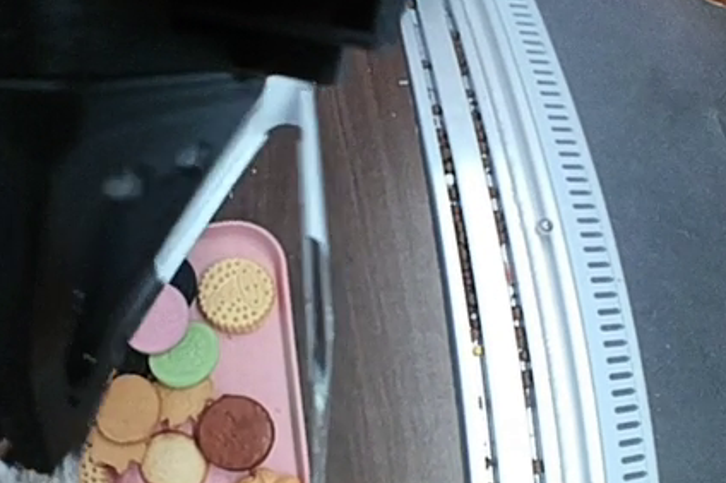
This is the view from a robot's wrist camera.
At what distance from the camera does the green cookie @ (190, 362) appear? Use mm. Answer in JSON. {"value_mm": 331}
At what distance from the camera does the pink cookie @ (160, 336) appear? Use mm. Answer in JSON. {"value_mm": 334}
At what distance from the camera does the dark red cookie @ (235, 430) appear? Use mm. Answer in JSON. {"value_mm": 317}
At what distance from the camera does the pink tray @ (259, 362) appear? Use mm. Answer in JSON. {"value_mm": 347}
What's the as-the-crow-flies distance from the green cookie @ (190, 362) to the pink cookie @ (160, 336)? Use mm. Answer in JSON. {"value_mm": 24}
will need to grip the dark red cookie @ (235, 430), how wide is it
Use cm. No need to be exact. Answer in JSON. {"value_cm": 5}
